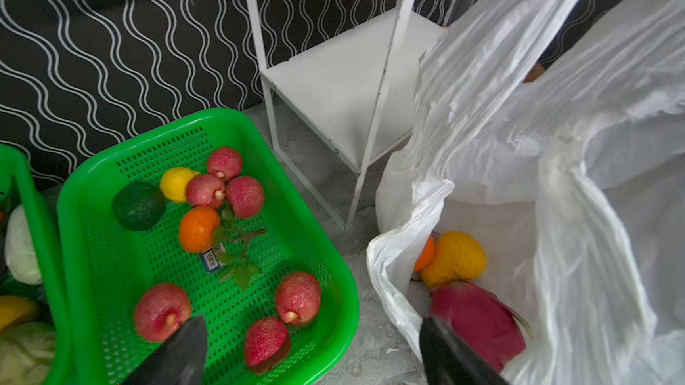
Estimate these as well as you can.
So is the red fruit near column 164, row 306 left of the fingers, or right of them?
left
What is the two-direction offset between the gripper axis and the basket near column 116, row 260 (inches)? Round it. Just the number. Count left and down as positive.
(+10, +6)
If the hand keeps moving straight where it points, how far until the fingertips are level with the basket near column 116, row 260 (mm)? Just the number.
212
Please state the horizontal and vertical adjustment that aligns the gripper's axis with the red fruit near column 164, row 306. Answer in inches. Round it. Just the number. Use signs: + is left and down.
(+7, +7)
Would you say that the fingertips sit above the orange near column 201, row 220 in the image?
no
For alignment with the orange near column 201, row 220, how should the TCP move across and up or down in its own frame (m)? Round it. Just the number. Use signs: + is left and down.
(+0.15, +0.12)
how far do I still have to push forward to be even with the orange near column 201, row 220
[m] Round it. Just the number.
0.25
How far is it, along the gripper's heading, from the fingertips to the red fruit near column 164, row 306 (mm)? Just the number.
154
